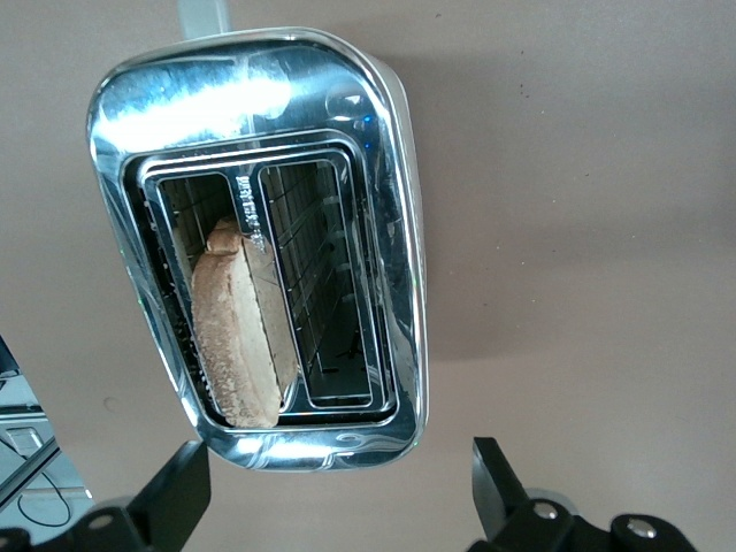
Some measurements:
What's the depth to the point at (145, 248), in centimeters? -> 22.7 centimeters.
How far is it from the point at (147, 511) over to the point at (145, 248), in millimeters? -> 149 millimeters.
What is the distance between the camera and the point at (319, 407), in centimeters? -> 25.9 centimeters.
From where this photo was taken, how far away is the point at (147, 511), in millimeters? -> 113 millimeters.
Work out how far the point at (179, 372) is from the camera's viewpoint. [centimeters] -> 25.5 centimeters.
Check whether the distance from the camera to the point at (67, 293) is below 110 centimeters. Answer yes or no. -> Yes.
